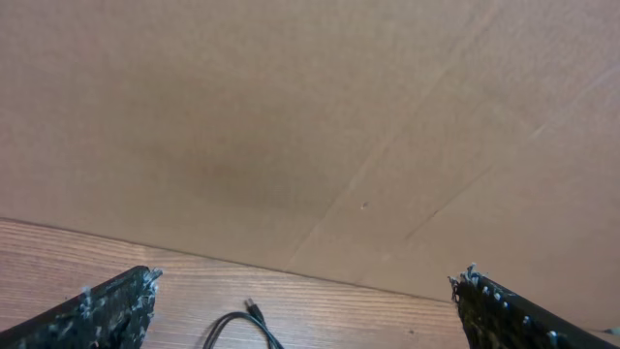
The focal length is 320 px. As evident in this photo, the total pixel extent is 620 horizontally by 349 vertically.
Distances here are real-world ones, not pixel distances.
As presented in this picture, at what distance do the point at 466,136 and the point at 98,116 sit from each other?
1.273 feet

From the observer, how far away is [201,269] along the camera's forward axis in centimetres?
52.3

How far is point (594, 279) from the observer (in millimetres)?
564

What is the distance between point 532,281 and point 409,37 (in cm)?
55.1

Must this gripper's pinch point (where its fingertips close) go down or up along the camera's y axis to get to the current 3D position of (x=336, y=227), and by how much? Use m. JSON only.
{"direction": "down", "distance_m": 0.043}

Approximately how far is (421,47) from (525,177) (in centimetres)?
22.7

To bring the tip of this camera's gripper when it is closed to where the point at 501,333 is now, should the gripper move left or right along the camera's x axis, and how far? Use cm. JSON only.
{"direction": "right", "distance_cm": 4.8}

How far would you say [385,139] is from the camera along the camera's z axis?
1.109 feet

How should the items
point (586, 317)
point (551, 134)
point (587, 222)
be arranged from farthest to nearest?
point (586, 317), point (587, 222), point (551, 134)

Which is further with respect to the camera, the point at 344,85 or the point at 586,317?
the point at 586,317

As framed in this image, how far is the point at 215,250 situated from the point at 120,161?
8.51 inches

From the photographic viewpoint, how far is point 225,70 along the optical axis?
0.284 meters

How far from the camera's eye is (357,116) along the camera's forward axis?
1.042 ft

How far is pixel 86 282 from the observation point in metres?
0.455

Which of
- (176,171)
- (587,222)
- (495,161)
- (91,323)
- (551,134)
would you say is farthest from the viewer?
(587,222)

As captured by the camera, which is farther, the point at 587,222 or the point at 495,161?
the point at 587,222

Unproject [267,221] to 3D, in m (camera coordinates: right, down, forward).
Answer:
(-0.063, 0.068, 0.459)

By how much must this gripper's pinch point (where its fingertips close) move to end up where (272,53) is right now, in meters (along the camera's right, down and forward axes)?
(-0.032, -0.138, 0.177)

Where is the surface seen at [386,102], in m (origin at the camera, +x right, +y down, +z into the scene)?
(0.072, -0.070, 0.304)

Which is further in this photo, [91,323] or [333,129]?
[333,129]

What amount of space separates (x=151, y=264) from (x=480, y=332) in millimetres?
524

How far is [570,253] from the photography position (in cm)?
49.9

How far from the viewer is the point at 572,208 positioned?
0.415 metres

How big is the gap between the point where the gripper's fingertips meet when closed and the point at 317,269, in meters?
0.484

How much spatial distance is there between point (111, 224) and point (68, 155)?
14.4 centimetres

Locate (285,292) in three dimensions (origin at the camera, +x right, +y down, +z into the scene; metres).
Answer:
(-0.045, 0.205, 0.549)

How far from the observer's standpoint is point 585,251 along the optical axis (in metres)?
0.492
